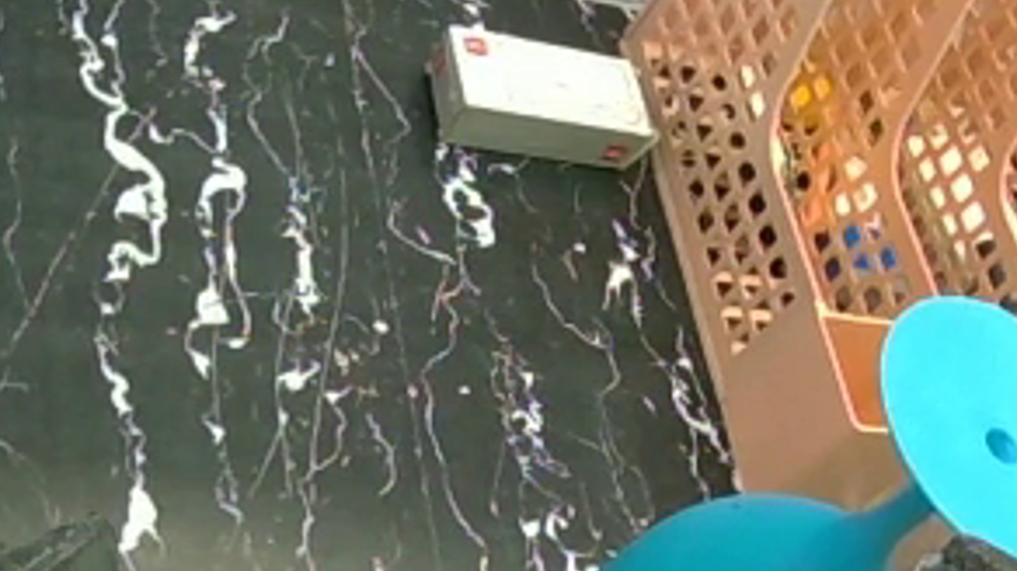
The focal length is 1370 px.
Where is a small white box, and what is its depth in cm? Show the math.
Location: (510, 92)
Opposite edges: (435, 82), (645, 113)
Apparent span = √((645 - 435)² + (113 - 82)²) = 212 px
Real span ≈ 11.7 cm
Distance = focal length × real span / apparent span = 1370 × 11.7 / 212 = 75.6 cm
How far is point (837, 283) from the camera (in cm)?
75.3
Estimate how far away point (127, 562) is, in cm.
52.3
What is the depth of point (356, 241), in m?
0.655
